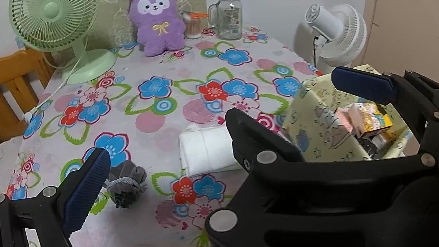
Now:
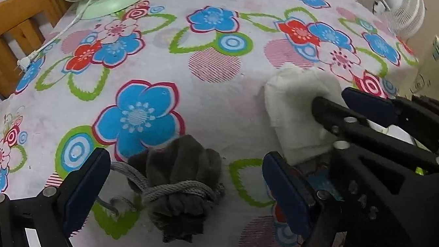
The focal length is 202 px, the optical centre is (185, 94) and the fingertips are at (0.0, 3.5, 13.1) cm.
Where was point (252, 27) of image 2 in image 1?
[179, 92]
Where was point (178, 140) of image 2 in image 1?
[123, 162]
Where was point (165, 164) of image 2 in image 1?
[116, 172]
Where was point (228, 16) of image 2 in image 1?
[165, 84]
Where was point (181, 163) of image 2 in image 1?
[124, 171]
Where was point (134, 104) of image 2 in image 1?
[105, 146]
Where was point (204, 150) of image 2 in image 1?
[135, 166]
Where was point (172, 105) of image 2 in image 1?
[124, 146]
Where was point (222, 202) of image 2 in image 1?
[145, 192]
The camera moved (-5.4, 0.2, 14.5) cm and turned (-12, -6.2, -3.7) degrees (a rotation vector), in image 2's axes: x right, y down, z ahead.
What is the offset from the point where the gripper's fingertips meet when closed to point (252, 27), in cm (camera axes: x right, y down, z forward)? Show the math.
In image 1: (179, 92)
Lens distortion: too large to triangulate
Estimated depth ≈ 24.6 cm
Right of the camera ≈ 8.8 cm
Down from the camera ≈ -8.8 cm
From the fingertips = (right, down, depth) − fingertips = (8.8, -8.8, 24.6) − (0.0, 3.5, 13.1) = (8.8, -12.3, 11.5) cm
Between the fingers? no
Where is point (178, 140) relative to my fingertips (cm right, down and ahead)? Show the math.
In image 1: (123, 162)
Lens distortion: too large to triangulate
Estimated depth ≈ 12.9 cm
Right of the camera = (x − centre x) × depth / focal length = (178 − 185) × 12.9 / 202 = -0.4 cm
Down from the camera = (y − centre y) × depth / focal length = (140 − 94) × 12.9 / 202 = 2.9 cm
From the fingertips = (right, down, depth) − fingertips = (-0.4, 2.9, 12.9) − (0.0, 3.5, 13.1) = (-0.4, -0.6, -0.2) cm
Between the fingers? yes
